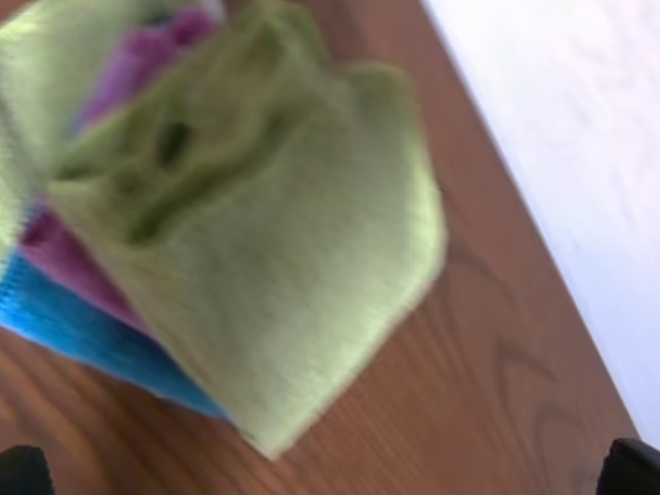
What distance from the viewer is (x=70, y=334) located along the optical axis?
213mm

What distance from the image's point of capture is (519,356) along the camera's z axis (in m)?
0.51

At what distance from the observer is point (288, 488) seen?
0.35m

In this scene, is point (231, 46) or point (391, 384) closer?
point (231, 46)

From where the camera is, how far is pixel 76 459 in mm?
273

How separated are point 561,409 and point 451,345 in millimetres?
183

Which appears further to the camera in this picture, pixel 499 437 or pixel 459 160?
pixel 499 437

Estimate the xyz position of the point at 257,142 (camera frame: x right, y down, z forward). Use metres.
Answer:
(-0.025, -0.036, 0.206)

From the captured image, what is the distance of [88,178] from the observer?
18.2cm

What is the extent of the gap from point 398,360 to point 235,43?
0.863ft

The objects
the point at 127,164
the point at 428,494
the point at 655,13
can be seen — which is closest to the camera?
the point at 127,164

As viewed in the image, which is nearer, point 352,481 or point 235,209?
point 235,209

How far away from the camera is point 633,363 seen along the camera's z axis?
614mm

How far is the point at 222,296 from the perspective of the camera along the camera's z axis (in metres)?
0.21

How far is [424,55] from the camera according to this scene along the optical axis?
0.41 m

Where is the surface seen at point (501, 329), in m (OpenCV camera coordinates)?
(0.139, 0.066, 0.487)

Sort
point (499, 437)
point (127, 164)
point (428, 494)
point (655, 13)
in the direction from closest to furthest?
1. point (127, 164)
2. point (655, 13)
3. point (428, 494)
4. point (499, 437)

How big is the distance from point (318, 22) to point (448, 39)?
0.409ft

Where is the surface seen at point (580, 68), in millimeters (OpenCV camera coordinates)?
(174, -125, 420)

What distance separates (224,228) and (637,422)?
2.150ft

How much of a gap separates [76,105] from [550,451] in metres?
0.50

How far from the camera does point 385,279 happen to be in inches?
9.85

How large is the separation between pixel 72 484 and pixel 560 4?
0.40 metres
